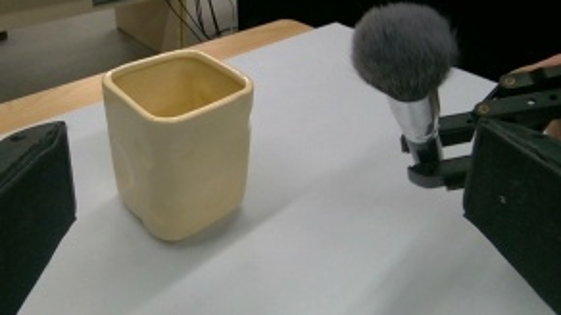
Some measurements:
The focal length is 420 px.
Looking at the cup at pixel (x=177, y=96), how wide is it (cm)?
I'd estimate 9.6 cm.

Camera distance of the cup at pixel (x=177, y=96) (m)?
It's about 0.330 m away.

